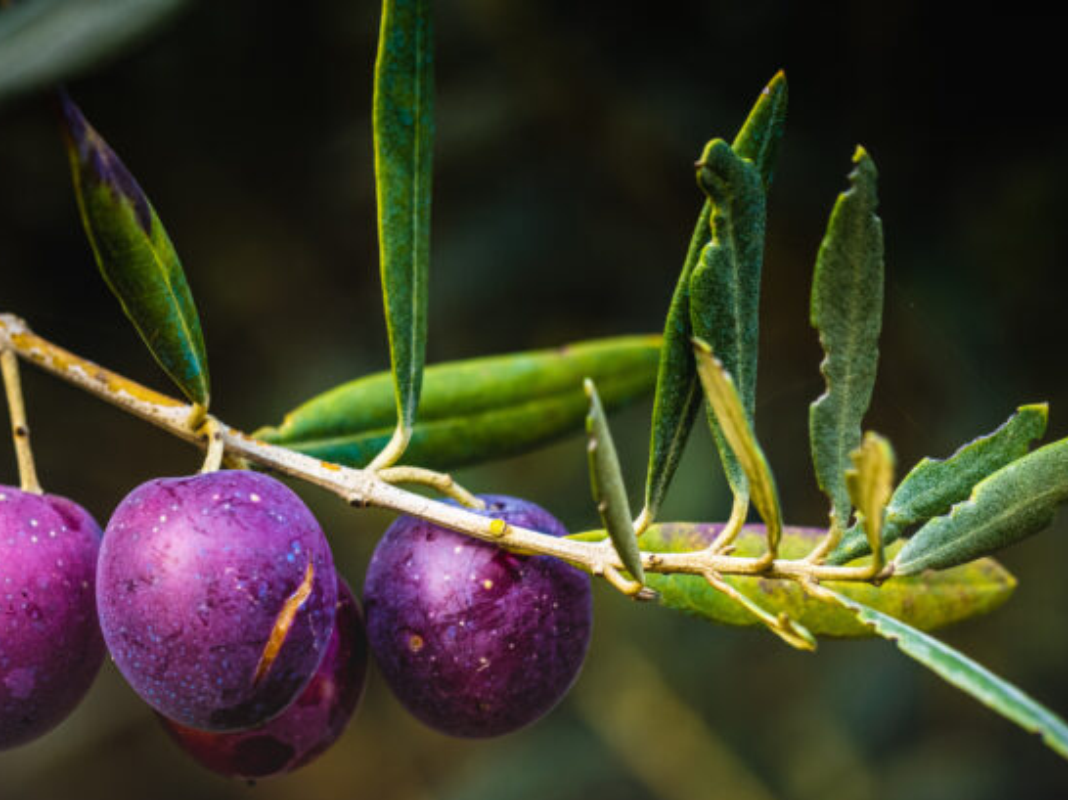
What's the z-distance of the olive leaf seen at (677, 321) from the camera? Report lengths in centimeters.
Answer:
I'd say 12.2 centimeters.
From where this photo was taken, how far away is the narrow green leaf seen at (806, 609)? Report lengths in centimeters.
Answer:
Estimated at 12.7 centimeters.
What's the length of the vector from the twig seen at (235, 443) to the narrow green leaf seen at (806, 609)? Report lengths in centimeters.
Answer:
Straight line: 5.0 centimeters.
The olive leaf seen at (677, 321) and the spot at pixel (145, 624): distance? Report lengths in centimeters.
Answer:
Straight line: 4.8 centimeters.
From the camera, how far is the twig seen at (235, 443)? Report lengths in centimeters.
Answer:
Approximately 12.9 centimeters.
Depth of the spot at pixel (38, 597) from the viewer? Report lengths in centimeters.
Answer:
The depth is 12.4 centimeters.
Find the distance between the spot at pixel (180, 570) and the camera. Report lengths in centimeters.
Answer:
Roughly 11.5 centimeters from the viewpoint.
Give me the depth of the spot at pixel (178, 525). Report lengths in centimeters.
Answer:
Looks like 11.6 centimeters.
